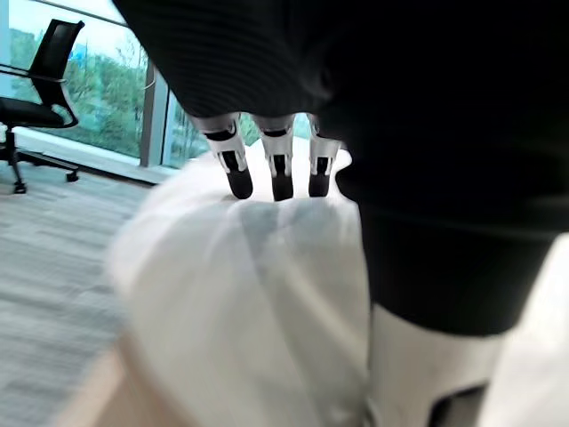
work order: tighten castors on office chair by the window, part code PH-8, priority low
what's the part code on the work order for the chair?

PH-8

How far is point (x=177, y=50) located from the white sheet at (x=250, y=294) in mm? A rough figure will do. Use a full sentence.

The vector from point (x=177, y=50) to the white sheet at (x=250, y=294) has a length of 86 mm.

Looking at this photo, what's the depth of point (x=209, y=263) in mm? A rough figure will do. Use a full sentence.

The distance between the lens and point (x=209, y=263) is 123 mm.

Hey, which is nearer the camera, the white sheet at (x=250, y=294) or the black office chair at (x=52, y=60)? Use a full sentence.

Checking the white sheet at (x=250, y=294) against the black office chair at (x=52, y=60), the one with less depth is the white sheet.

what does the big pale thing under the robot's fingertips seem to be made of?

it looks like it's made of soft fabric.

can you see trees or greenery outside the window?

yes, there's greenery outside the glass.

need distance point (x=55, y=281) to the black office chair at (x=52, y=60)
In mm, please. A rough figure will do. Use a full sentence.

The distance separating point (x=55, y=281) and the black office chair at (x=52, y=60) is roughly 1426 mm.

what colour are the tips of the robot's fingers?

black

